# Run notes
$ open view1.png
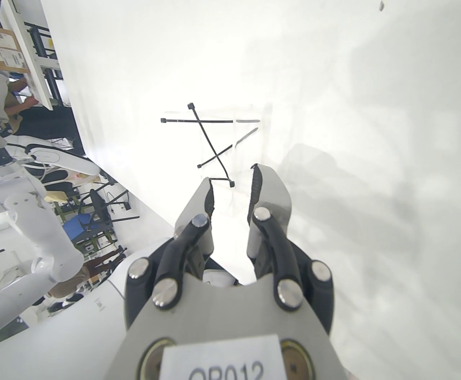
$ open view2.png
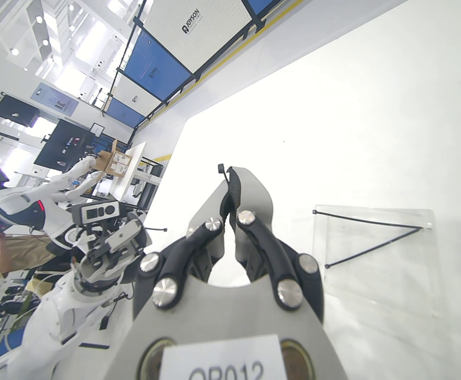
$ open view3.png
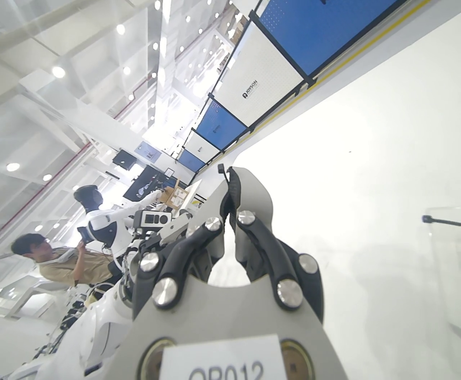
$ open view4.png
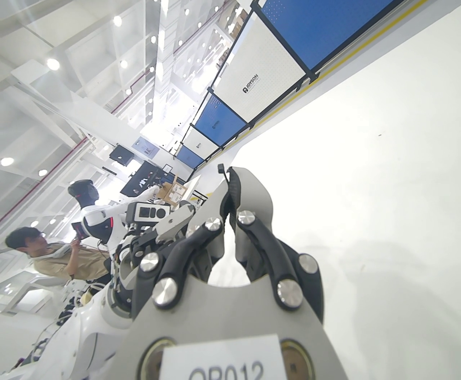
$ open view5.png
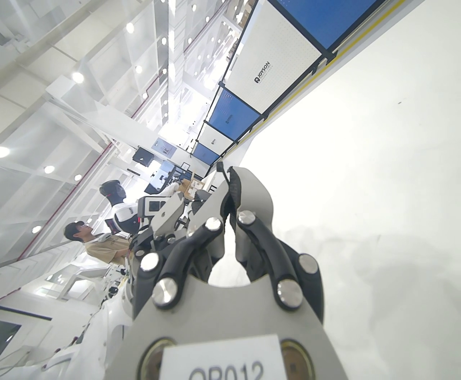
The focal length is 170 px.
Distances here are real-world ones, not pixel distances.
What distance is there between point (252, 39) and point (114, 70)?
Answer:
About 182.9 inches apart.
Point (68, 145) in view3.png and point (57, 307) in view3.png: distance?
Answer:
It comes to 169.4 inches.
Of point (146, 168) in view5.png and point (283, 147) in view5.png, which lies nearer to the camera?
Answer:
That's point (283, 147) in view5.png.
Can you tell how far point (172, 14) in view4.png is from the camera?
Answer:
It's roughly 182.7 inches from the lens.
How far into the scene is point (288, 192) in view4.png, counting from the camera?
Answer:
Close to 12.3 inches.
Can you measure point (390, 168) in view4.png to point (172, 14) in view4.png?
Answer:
That's roughly 269.8 inches.
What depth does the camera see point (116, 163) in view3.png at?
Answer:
Point (116, 163) in view3.png sits about 201.9 inches away.
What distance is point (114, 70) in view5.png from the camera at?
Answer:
Point (114, 70) in view5.png sits about 181.2 inches away.
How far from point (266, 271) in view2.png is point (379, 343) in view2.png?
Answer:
approx 7.5 inches
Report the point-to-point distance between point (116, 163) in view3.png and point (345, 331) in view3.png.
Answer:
Just about 249.7 inches.
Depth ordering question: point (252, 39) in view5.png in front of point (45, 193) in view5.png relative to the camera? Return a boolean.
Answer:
true
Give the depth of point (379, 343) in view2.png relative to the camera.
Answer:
Estimated at 6.0 inches.
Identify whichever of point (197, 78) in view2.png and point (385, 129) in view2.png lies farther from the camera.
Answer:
Farther: point (197, 78) in view2.png
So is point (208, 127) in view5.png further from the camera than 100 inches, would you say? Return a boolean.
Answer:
true
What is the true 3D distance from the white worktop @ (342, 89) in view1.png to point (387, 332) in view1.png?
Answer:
Roughly 7.6 inches.
